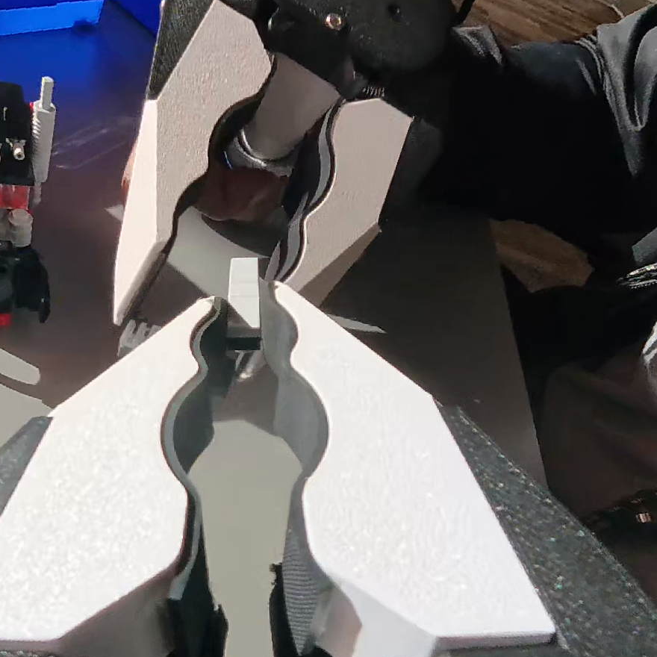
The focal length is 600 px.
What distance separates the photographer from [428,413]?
0.322ft

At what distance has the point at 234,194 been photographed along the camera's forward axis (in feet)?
0.786

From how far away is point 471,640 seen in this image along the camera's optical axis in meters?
0.065

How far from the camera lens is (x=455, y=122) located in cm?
36.8

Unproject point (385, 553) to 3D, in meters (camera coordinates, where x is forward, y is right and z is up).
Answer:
(0.073, 0.006, -0.028)

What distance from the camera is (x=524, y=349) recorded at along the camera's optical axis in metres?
0.397

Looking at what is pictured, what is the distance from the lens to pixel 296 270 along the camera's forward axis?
17.5 cm

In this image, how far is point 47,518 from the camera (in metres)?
0.072

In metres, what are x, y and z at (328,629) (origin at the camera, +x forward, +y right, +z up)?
(0.070, -0.001, -0.036)

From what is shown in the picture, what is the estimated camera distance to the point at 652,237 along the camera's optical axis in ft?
1.241

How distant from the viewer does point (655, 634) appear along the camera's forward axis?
0.068 metres
